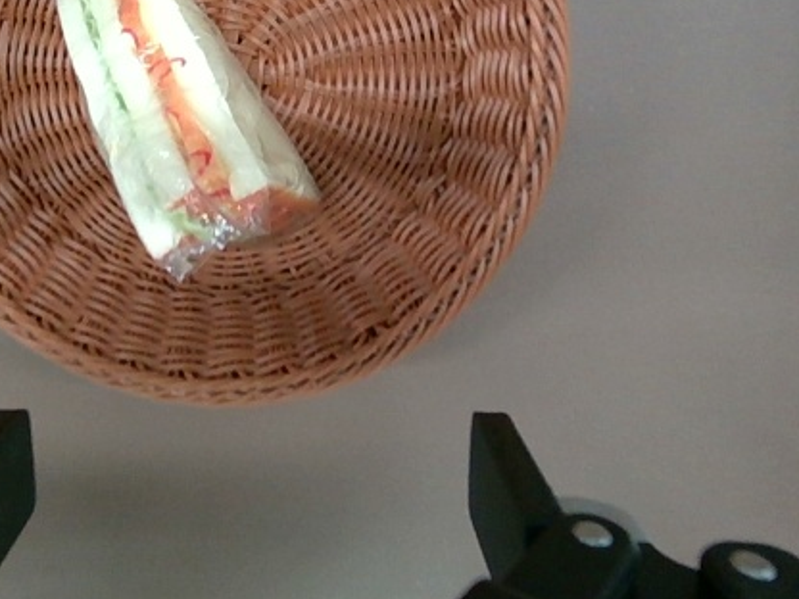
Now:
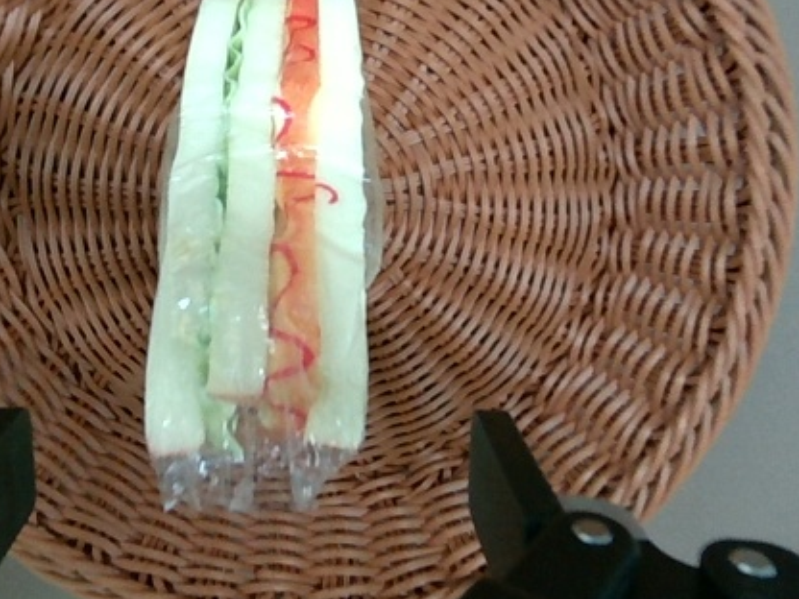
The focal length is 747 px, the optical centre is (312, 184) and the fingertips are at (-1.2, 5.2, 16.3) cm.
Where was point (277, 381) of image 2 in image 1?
[199, 179]
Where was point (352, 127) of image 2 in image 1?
[174, 14]
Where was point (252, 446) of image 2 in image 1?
[206, 221]
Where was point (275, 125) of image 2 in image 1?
[131, 45]
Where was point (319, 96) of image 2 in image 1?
[142, 10]
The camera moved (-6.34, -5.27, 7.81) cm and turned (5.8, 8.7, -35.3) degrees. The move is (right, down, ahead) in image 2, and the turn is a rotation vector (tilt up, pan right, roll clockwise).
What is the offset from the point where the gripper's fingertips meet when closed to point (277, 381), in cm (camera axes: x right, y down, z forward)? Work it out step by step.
In image 1: (199, 179)
Lens distortion: small
Corrected for the turn = (199, 179) rotated by (-5.8, -8.7, 35.3) degrees = (88, 150)
Disparity in y = 150 - 381 = -231 px
Pixels from centre = 150 - 184 = -34 px
Depth = (focal length * move down - pixels from centre * move ahead) / disparity = (747 * (-5.27) - (-34) * 7.81) / (-231) = (-3936.69 - (-265.54)) / (-231) = -3671.15 / (-231) = 15.9 cm
Right of the camera = (x - centre x) * depth / focal length = (277 - 312) * 15.9 / 747 = -0.7 cm
Down from the camera = (y - centre y) * depth / focal length = (381 - 184) * 15.9 / 747 = 4.2 cm
Offset = (right, down, depth) - fingertips = (-0.7, 4.2, 15.9) - (-1.2, 5.2, 16.3) = (0.5, -1.0, -0.4) cm
Would closing now pinch that exact spot? maybe
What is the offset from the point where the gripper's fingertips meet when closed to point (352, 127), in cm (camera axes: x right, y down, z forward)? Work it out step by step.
In image 1: (174, 14)
Lens distortion: small
Corrected for the turn = (174, 14) rotated by (-5.8, -8.7, 35.3) degrees = (168, 2)
Disparity in x = 168 - 352 = -184 px
Pixels from centre = 168 - 312 = -144 px
Depth = (focal length * move right - pixels from centre * move ahead) / disparity = (747 * (-6.34) - (-144) * 7.81) / (-184) = (-4735.98 - (-1124.64)) / (-184) = -3611.34 / (-184) = 19.6 cm
Right of the camera = (x - centre x) * depth / focal length = (352 - 312) * 19.6 / 747 = 1.0 cm
Down from the camera = (y - centre y) * depth / focal length = (127 - 184) * 19.6 / 747 = -1.5 cm
Offset = (right, down, depth) - fingertips = (1.0, -1.5, 19.6) - (-1.2, 5.2, 16.3) = (2.2, -6.7, 3.3) cm
Would closing now pinch that exact spot? no
